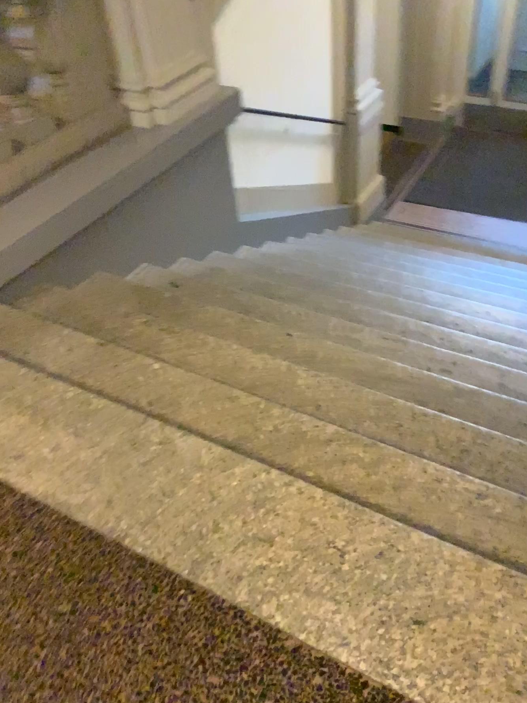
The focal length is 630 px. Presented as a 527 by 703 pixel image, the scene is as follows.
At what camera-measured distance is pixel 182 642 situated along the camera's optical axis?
135 centimetres

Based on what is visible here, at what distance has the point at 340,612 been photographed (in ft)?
4.48

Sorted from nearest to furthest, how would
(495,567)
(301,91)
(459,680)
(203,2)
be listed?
(459,680) < (495,567) < (203,2) < (301,91)

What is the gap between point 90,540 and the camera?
1551 millimetres

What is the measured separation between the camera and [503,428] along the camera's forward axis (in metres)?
2.19

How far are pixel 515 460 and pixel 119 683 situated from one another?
134 centimetres

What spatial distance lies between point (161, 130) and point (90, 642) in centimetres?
276

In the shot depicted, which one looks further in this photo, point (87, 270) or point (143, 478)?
point (87, 270)

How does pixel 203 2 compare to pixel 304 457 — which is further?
pixel 203 2

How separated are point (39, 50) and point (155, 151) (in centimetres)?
69

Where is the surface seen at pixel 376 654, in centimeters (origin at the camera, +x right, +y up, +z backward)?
(23, -61, -130)

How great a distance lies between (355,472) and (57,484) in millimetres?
820

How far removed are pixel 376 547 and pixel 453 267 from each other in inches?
142

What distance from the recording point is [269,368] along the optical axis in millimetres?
2419

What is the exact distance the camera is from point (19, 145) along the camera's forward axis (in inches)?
115

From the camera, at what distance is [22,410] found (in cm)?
191

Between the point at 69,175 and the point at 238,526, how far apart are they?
2151 mm

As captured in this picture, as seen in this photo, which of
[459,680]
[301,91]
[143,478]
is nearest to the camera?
[459,680]

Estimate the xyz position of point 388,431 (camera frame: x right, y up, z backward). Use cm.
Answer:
(41, -26, -206)

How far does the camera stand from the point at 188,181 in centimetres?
372

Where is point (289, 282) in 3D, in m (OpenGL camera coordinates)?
(0.16, 0.41, -3.73)

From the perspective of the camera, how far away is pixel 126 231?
336 cm

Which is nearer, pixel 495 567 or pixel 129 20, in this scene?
pixel 495 567
